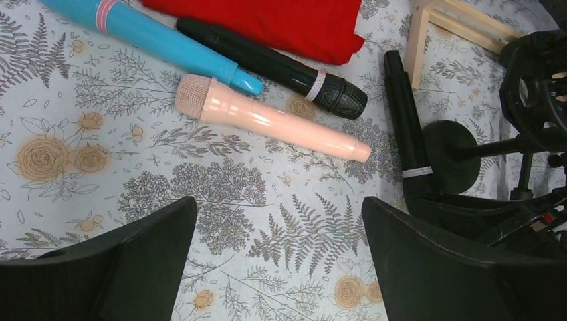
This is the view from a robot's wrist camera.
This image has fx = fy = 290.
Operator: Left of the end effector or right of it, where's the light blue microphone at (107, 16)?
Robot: left
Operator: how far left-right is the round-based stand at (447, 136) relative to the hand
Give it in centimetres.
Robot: right 23.2
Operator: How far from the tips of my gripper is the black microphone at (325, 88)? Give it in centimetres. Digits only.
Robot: 21.7
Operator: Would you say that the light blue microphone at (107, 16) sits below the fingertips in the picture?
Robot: no
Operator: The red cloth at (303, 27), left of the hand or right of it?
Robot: right
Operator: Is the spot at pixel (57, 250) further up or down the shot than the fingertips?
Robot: down
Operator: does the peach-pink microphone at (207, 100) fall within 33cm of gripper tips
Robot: yes
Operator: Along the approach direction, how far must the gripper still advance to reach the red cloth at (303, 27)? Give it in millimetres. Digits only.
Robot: 266
